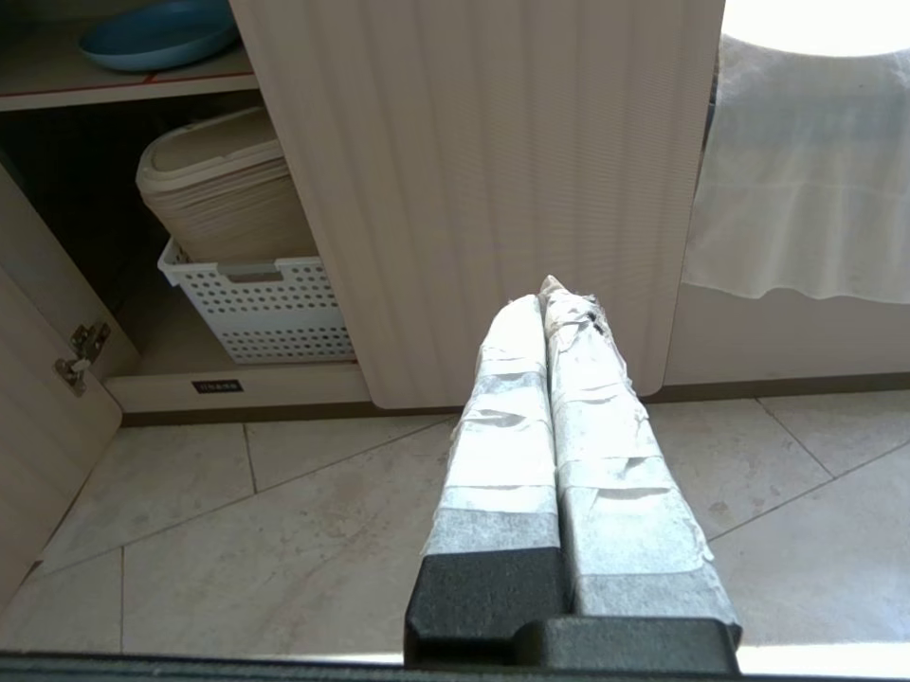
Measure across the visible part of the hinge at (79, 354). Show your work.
Real size ≈ 8.9 cm
Edges: (67, 383), (92, 325)
Size in the image = √((92 − 67)² + (383 − 325)²) = 63 px
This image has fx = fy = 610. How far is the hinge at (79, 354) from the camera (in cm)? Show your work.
Distance = focal length × real size / size in the image = 610 × 8.9 / 63 = 86.2 cm
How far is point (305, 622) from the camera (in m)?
0.730
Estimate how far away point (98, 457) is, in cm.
87.0
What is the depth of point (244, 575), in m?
0.778
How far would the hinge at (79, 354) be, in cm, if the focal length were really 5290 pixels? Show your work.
Distance = focal length × real size / size in the image = 5290 × 8.9 / 63 = 747.3 cm
